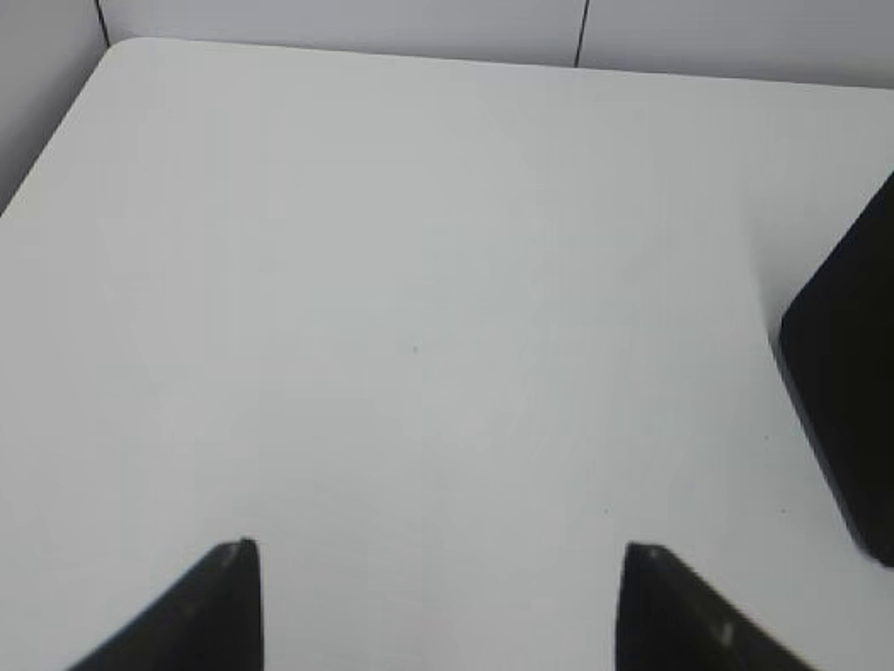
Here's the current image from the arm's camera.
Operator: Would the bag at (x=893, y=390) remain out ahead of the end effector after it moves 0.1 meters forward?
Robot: yes
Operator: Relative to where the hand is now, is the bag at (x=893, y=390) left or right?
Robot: right
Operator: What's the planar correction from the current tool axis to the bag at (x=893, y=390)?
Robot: right 0.196 meters; down 0.060 meters
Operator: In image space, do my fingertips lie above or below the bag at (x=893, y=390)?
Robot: below
